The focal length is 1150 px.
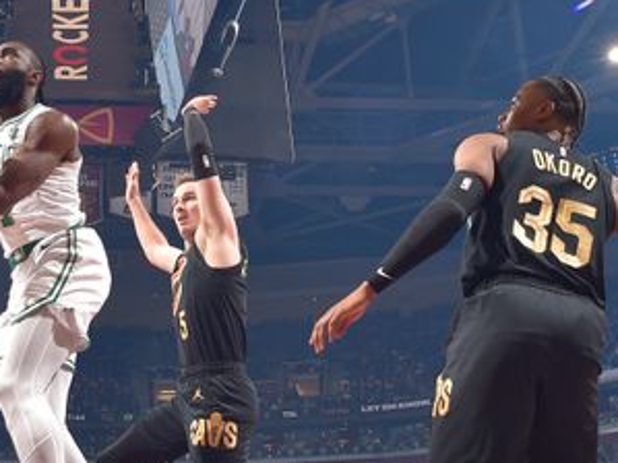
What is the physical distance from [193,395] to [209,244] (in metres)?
0.84

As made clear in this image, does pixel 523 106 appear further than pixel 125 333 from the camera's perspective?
No

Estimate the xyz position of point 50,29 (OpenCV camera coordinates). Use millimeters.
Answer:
(-3371, -2658, 14799)

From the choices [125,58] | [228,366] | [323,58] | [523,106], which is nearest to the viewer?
[523,106]

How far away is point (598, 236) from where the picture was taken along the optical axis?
4.10 metres

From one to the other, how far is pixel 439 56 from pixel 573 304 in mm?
24153

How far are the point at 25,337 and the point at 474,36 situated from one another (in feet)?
71.9

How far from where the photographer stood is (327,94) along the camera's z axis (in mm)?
26010

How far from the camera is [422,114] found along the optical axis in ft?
97.7

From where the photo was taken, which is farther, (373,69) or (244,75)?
(373,69)

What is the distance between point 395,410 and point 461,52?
1201 cm

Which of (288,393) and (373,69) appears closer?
(373,69)

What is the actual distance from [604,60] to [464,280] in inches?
957

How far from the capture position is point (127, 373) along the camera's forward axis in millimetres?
36231

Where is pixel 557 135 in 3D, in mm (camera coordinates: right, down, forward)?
(873, -346, 4368)

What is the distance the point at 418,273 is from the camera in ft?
125

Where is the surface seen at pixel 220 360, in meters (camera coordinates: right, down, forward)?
(-0.49, 0.72, 6.41)

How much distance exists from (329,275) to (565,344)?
34565mm

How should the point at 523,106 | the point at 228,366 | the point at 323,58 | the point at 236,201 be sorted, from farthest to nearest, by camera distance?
the point at 323,58, the point at 236,201, the point at 228,366, the point at 523,106

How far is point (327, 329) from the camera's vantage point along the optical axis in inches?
152

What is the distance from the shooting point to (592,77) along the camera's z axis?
1097 inches

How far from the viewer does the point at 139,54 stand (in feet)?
49.8

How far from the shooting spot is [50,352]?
4947 mm
